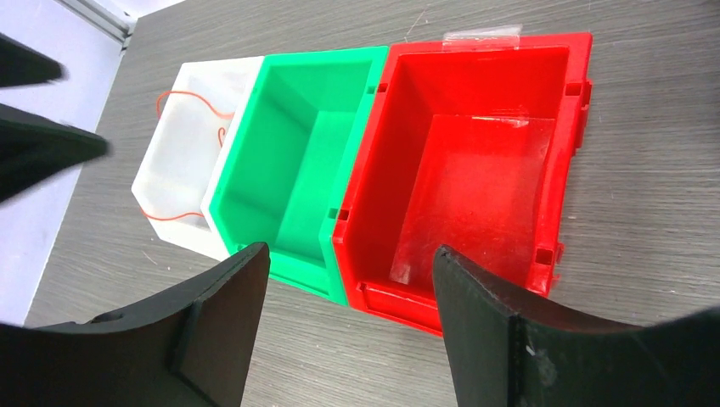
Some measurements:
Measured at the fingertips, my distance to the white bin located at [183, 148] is 30.4 cm.
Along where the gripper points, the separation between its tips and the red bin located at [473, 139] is 14.2 cm.
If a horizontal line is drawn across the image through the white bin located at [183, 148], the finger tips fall below it.
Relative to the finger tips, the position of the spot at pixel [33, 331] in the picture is lower.
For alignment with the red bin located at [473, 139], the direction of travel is right.
